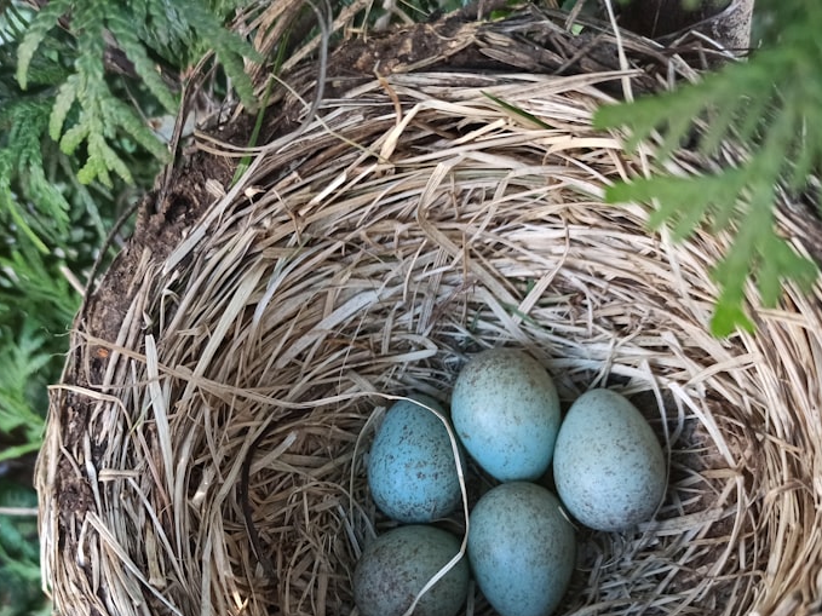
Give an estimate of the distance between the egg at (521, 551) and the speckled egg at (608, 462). about 2.6 centimeters
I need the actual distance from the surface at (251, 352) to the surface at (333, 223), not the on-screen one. about 3.2 centimeters
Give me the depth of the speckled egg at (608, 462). about 25.2 centimeters
